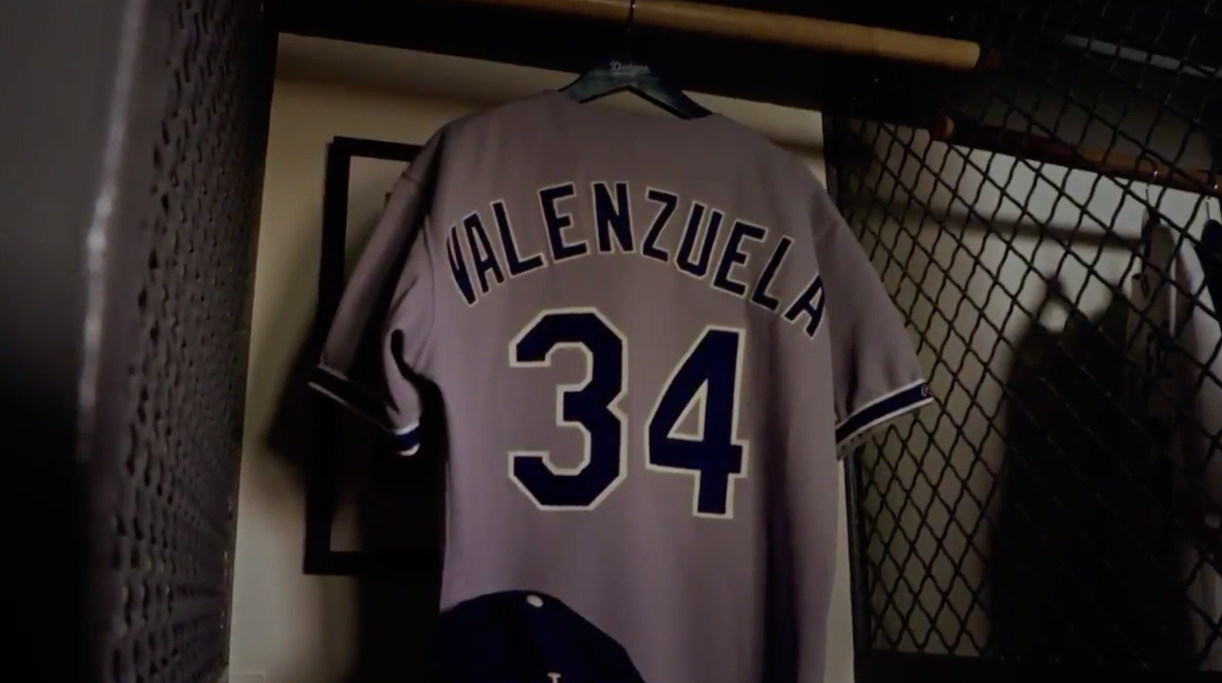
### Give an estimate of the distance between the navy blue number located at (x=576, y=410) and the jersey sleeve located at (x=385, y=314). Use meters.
0.22m

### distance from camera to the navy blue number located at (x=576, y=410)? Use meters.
1.52m

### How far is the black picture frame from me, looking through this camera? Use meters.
1.71m

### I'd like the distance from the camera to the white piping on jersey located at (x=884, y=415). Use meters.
1.54m

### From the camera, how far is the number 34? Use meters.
1.52m

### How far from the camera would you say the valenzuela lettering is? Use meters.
1.58m

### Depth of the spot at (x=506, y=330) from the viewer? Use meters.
1.52m

